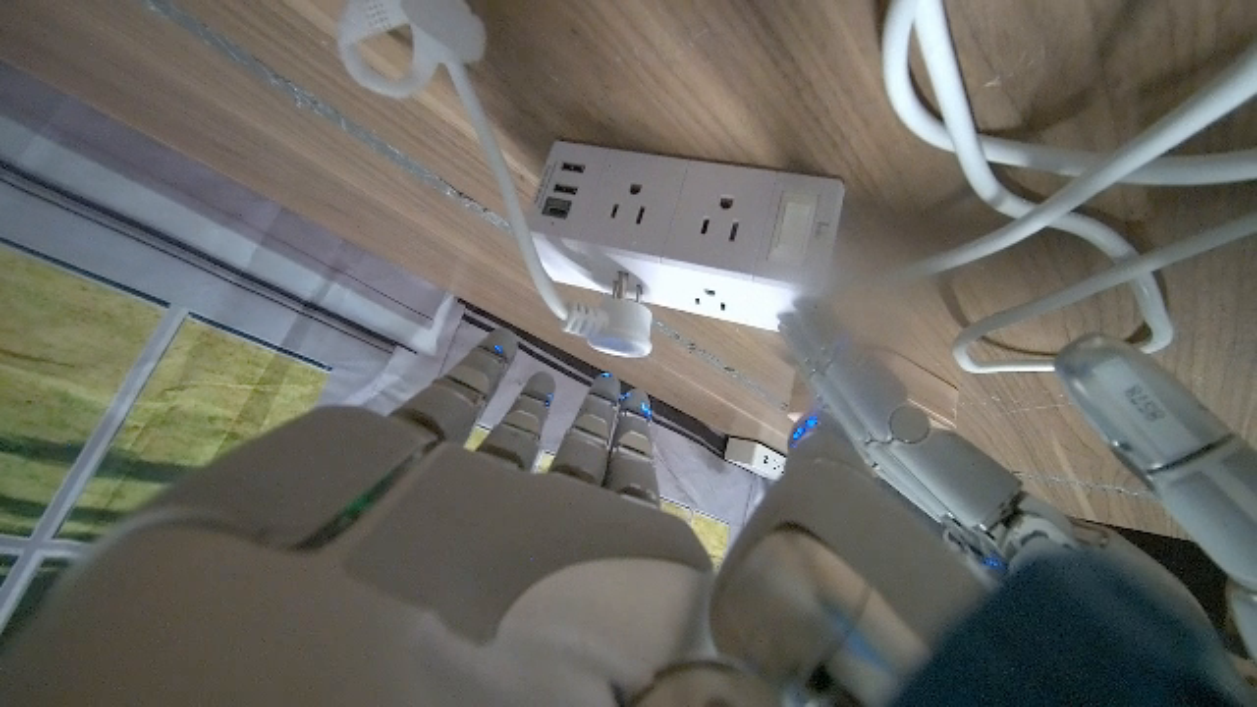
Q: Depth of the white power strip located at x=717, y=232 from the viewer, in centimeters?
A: 19.5 cm
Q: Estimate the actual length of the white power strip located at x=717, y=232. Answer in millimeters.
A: 139 mm
